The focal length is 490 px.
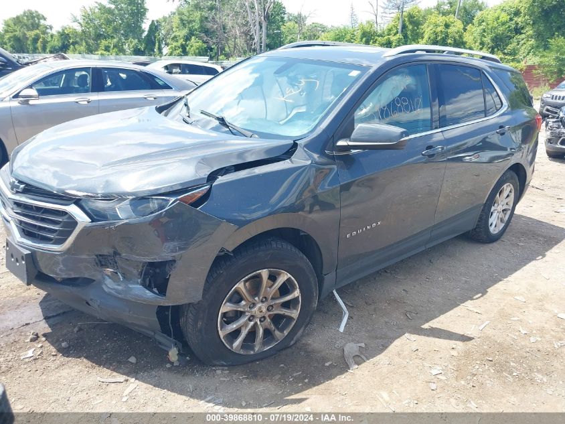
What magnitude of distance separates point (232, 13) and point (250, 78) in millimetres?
46316

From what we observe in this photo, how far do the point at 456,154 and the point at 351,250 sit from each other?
4.66ft

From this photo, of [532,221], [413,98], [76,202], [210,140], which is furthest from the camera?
[532,221]

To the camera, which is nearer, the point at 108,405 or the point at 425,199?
the point at 108,405

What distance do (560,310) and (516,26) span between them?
146 ft

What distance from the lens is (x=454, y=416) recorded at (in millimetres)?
2824

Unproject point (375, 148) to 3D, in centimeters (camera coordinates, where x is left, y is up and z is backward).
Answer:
(-61, 42, -324)

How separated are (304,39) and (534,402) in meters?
56.8

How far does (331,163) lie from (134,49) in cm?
6820

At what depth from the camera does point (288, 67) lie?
3.91 metres

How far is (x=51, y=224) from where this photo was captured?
8.80 feet

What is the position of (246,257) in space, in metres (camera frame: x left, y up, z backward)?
(0.21, -0.26, -2.83)

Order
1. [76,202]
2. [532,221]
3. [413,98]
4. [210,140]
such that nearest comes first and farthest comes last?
[76,202] → [210,140] → [413,98] → [532,221]

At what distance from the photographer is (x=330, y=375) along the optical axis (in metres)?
3.09

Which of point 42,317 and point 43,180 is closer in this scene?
point 43,180

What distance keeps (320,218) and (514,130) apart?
2.86 m

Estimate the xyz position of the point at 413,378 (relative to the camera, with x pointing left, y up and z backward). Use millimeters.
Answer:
(-829, -1056, -3120)

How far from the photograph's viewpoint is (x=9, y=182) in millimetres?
3075

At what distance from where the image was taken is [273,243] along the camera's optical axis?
2.99 metres

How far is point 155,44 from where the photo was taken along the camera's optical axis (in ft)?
220

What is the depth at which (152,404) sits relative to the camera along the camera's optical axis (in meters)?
2.72

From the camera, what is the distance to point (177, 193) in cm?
261

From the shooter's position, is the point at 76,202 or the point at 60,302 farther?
the point at 60,302
